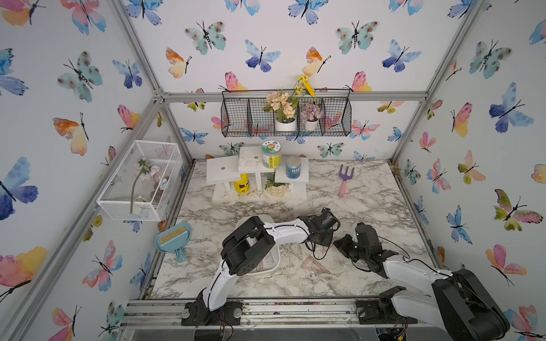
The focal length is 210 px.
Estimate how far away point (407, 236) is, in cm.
94.2
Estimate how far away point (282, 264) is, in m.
0.873
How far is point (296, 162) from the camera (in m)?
0.902
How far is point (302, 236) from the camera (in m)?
0.652
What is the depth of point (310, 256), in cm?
88.8
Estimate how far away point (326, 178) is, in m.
1.157
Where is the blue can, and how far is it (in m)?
(293, 163), 0.898 m
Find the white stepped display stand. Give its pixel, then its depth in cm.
(242, 176), 97.9 cm
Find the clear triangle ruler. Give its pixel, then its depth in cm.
(296, 248), 90.8 cm
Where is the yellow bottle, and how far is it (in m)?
(242, 186), 1.014 m
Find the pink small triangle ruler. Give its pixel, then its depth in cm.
(322, 268), 85.6 cm
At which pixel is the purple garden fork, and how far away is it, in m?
(345, 176), 1.164 m
